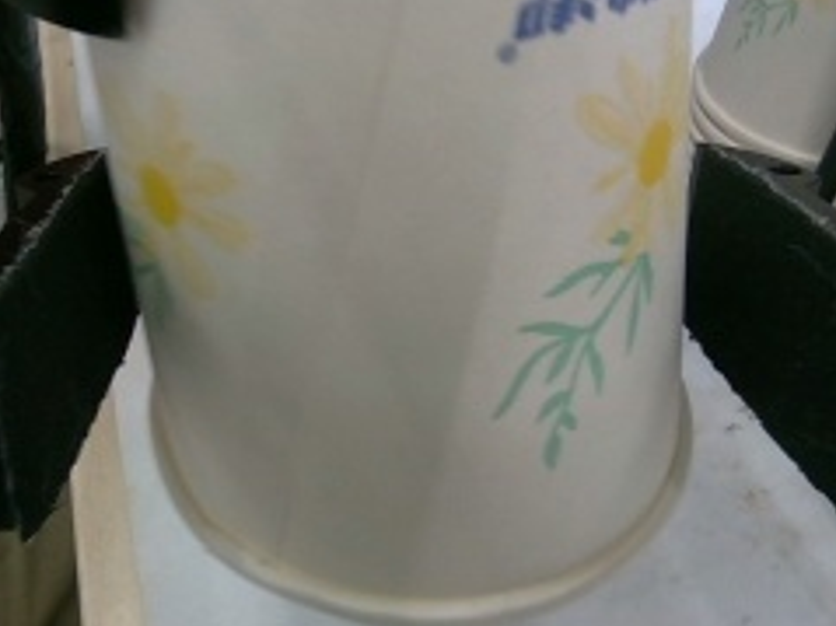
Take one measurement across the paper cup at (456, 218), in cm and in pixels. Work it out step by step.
Real span ~ 6.3 cm
Endpoints: (124, 218), (683, 218)
Span in the image = 683 - 124 = 559 px
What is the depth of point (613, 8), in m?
0.067
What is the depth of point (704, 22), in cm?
34.7
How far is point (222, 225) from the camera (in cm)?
7.7
